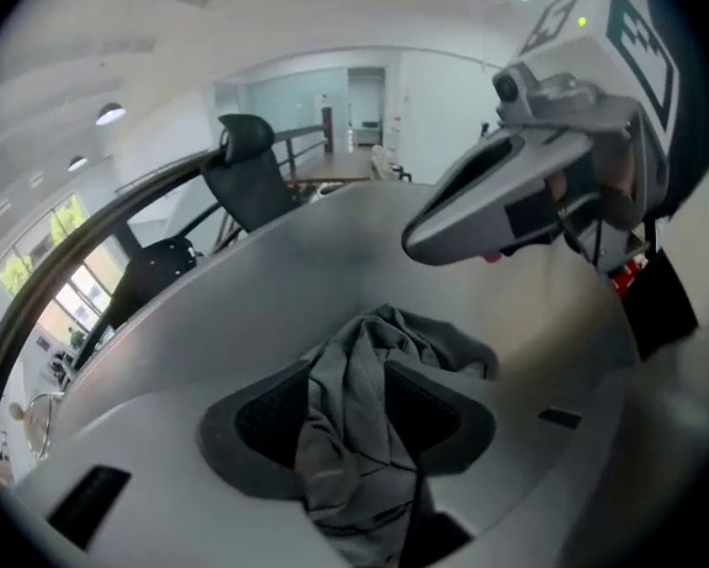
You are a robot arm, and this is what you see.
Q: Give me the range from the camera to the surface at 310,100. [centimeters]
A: Approximately 305.3 cm.
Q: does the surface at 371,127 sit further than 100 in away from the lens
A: Yes.
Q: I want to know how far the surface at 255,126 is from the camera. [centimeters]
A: I'd say 49.1 cm.
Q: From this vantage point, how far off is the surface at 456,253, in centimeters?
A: The camera is 8.6 cm from the surface at 456,253.
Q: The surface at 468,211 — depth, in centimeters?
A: Somewhere near 7.2 cm.
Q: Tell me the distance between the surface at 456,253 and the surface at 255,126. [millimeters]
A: Straight line: 804 mm.
